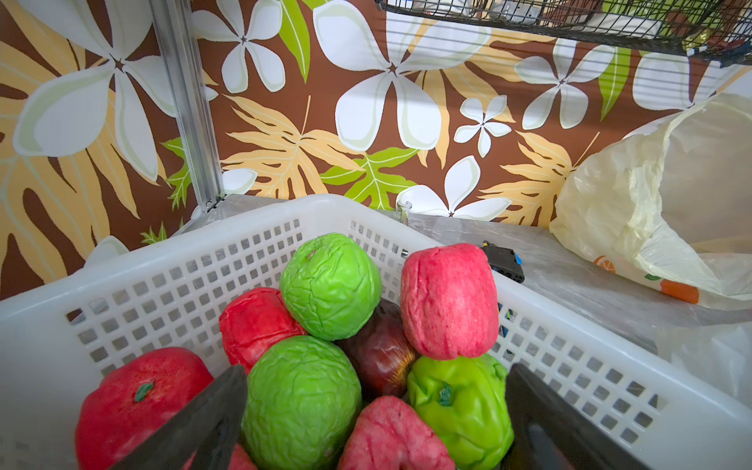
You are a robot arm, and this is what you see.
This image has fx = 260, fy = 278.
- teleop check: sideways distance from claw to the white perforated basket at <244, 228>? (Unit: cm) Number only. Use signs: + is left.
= 10.7
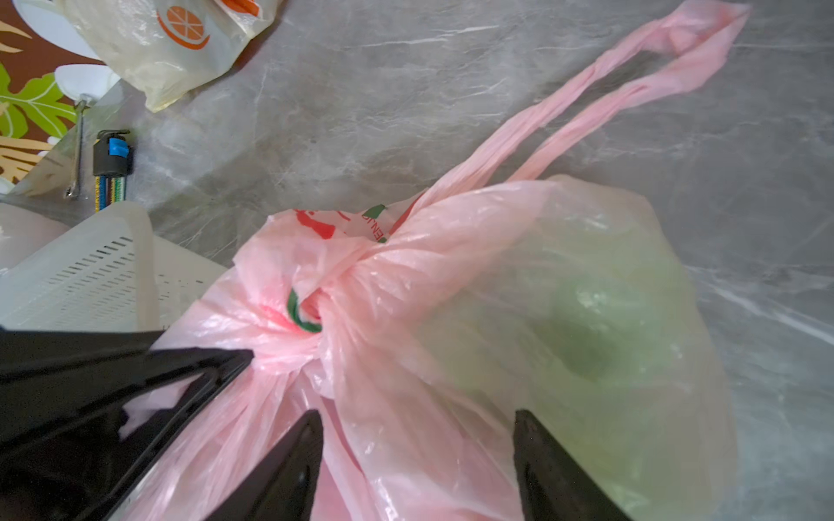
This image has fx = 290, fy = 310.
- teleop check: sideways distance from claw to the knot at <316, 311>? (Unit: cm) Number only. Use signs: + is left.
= 3.7
